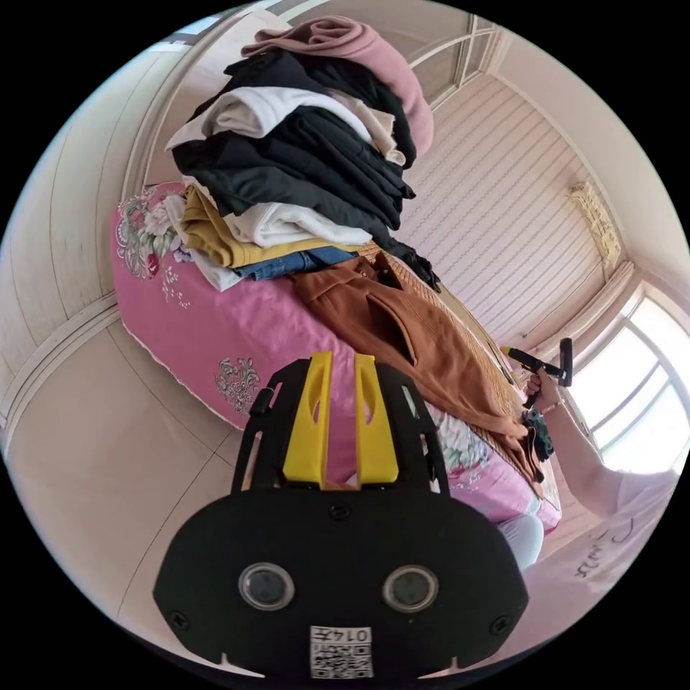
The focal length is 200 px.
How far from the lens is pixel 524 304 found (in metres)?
2.026

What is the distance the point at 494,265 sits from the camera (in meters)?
1.941

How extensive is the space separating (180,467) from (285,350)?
0.633 m

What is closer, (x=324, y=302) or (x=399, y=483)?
(x=399, y=483)

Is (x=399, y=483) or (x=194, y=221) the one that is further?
(x=194, y=221)

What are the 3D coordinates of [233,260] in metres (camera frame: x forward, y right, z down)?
(0.222, -0.146, -0.118)

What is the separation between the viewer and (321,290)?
12.80 inches

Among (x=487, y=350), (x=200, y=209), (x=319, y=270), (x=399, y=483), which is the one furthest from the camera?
(x=487, y=350)

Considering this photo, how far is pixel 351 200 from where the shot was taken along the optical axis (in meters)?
0.261

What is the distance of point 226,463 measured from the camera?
0.579 meters

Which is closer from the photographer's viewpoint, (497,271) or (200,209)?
(200,209)

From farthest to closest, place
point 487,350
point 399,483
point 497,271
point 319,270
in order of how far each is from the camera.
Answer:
point 497,271, point 487,350, point 319,270, point 399,483

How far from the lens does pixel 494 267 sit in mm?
1957

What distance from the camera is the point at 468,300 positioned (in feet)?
7.530

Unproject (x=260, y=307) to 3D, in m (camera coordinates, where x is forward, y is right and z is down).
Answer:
(0.284, -0.130, -0.067)

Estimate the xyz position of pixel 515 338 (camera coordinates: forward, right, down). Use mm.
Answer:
(2302, 2411, -204)

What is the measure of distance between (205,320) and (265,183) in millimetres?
244

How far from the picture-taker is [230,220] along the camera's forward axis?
8.31 inches

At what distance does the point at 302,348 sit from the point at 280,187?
21.0cm

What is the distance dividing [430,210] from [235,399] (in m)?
2.568

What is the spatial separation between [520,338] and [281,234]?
328.0cm

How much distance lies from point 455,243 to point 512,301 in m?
1.081

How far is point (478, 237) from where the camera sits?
1845mm
